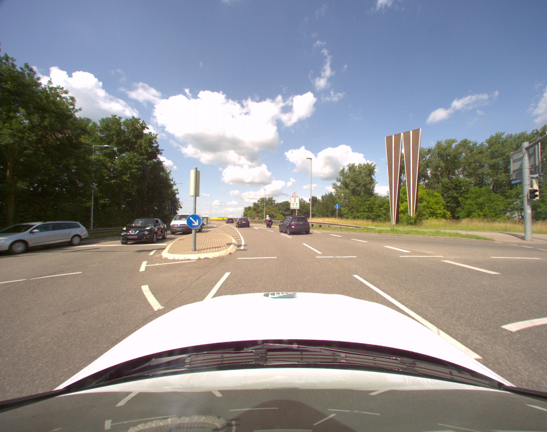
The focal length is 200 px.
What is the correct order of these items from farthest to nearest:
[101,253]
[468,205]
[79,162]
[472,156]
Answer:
[472,156], [468,205], [79,162], [101,253]

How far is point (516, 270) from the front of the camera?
5295mm

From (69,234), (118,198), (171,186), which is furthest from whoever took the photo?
(171,186)

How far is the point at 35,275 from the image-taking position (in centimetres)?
555

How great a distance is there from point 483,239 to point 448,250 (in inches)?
231

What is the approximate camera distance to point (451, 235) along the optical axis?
12.3 m

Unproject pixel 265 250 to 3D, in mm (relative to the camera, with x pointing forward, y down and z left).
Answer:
(9280, 1581, 539)

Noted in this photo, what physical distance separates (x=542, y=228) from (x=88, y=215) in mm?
43283

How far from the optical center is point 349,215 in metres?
72.4

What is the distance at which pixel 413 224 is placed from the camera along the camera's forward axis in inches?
958

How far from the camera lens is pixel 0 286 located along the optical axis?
4670 millimetres

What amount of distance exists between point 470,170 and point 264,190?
62544mm

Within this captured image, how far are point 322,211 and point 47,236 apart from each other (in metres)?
65.0

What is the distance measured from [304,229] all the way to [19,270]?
43.7ft

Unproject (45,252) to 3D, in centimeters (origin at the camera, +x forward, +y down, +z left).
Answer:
(995, 179, 1129)

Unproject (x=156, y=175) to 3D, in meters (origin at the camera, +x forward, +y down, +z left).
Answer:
(26.36, -4.95, 15.59)

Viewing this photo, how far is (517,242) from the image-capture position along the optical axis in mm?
10674

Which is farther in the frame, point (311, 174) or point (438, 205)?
point (438, 205)

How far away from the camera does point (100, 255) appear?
8459mm

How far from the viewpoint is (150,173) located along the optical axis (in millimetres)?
25554

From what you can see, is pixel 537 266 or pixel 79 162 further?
pixel 79 162

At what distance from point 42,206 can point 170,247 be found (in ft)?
52.4

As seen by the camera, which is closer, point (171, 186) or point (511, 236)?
point (511, 236)
